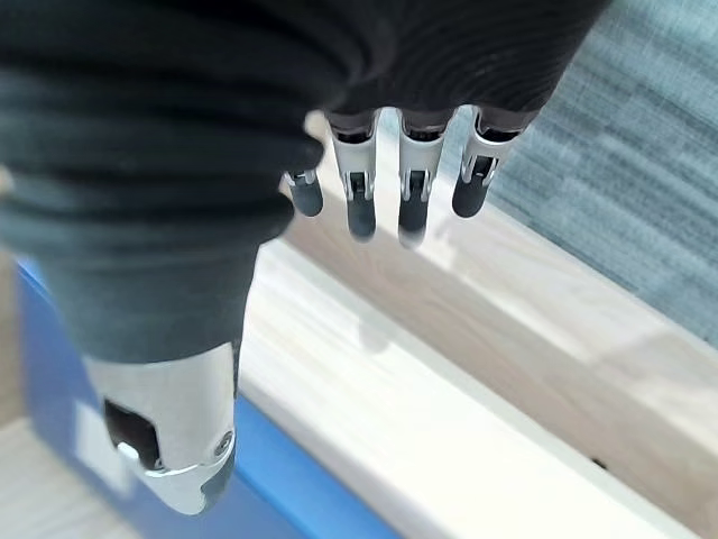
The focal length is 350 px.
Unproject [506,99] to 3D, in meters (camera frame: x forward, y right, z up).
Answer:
(0.086, 0.040, 0.046)

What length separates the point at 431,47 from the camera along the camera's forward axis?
0.214 feet

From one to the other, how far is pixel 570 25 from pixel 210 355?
9.1 centimetres

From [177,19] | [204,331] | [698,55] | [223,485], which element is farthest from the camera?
[698,55]

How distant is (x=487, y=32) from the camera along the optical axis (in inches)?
2.50

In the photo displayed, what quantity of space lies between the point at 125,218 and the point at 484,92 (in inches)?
3.10

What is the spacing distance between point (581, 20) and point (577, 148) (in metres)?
0.59

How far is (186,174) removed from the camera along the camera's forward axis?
4.7 cm

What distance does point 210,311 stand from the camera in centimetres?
6.1

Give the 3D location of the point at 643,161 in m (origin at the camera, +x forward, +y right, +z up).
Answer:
(0.522, 0.445, 0.187)

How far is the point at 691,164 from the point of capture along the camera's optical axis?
0.50 metres

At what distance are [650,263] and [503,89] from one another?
2.127 ft

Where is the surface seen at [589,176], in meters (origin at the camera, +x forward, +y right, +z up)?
(0.550, 0.382, 0.172)

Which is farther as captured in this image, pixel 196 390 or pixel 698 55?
pixel 698 55

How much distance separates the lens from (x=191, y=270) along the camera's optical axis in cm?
5.4

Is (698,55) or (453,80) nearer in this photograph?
(453,80)

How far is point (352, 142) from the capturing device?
0.13m

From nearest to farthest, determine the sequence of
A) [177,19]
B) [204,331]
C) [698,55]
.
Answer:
[177,19], [204,331], [698,55]

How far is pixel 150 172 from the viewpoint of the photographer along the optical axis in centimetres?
4.5

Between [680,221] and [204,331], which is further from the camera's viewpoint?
[680,221]

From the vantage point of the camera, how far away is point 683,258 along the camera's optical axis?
0.54m
